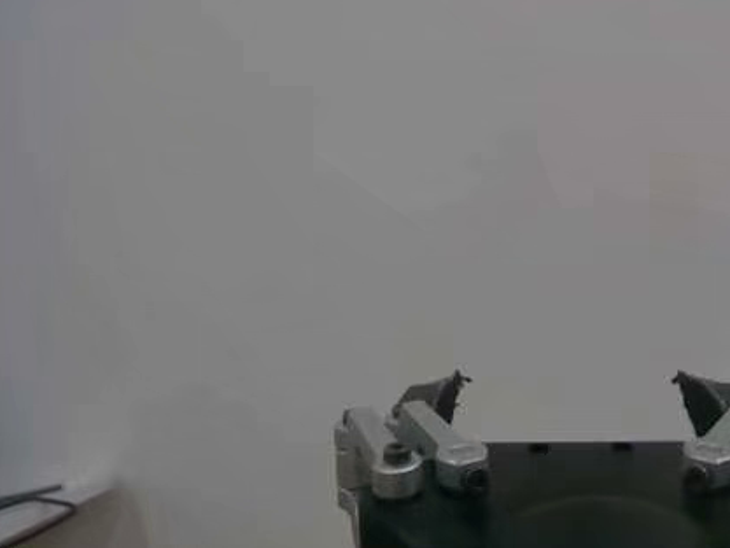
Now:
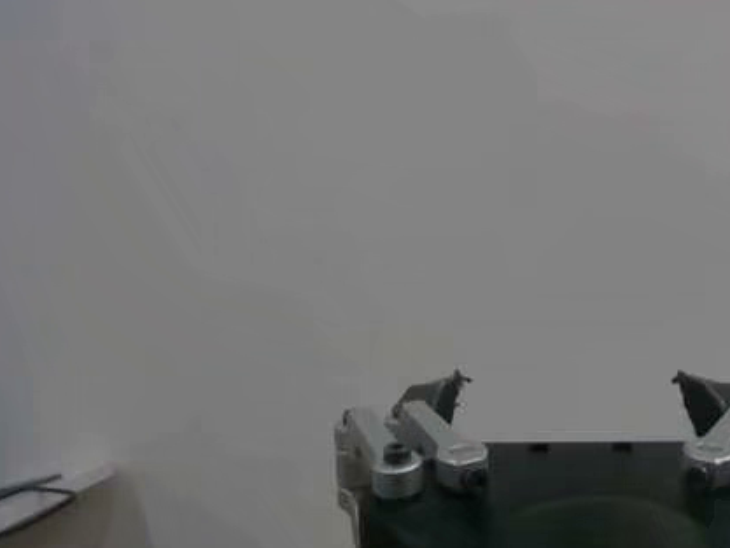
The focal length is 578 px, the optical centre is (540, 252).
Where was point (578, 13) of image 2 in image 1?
[592, 42]
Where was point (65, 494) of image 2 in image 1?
[66, 506]
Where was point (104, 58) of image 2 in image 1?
[122, 75]
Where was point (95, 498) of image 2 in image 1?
[95, 510]
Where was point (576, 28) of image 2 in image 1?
[590, 57]
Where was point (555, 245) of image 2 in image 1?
[562, 274]
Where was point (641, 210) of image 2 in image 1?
[650, 241]
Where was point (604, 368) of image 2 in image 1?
[608, 399]
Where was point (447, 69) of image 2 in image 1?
[459, 94]
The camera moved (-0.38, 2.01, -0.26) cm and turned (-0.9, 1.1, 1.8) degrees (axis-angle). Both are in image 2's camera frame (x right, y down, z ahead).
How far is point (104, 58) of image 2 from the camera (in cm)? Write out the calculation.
In image 1: (122, 75)
Lens distortion: small
With the camera's turn undone = (122, 75) rotated by (0.9, -1.1, -1.8) degrees = (97, 76)
Disparity in y = 76 - 58 = 18 px
Pixels from centre = 76 - 252 = -176 px
Depth = (focal length · move down - pixels from centre · move ahead) / disparity = (578 · 2.01 - (-176) · (-0.26)) / 18 = (1161.78 - 45.76) / 18 = 1116.02 / 18 = 62.0 cm
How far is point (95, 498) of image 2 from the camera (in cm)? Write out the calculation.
In image 1: (95, 510)
Lens distortion: small
With the camera's turn undone = (95, 510) rotated by (0.9, -1.1, -1.8) degrees = (89, 517)
Disparity in y = 517 - 498 = 19 px
Pixels from centre = 517 - 252 = 265 px
Depth = (focal length · move down - pixels from centre · move ahead) / disparity = (578 · 2.01 - 265 · (-0.26)) / 19 = (1161.78 - (-68.9)) / 19 = 1230.68 / 19 = 64.8 cm
